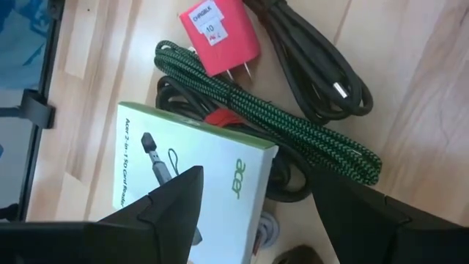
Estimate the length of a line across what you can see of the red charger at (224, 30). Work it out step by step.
True size ≈ 3.6 cm
Edges: (193, 46), (249, 19)
Size in the image = √((249 - 193)² + (46 - 19)²) = 62 px
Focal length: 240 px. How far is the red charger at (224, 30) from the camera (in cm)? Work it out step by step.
Distance = focal length × true size / size in the image = 240 × 3.6 / 62 = 13.9 cm
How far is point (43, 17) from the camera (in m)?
0.266
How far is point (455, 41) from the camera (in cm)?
12.2
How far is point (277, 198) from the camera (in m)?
0.145
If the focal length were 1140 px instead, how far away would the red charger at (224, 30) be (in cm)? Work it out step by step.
Distance = focal length × true size / size in the image = 1140 × 3.6 / 62 = 66.2 cm
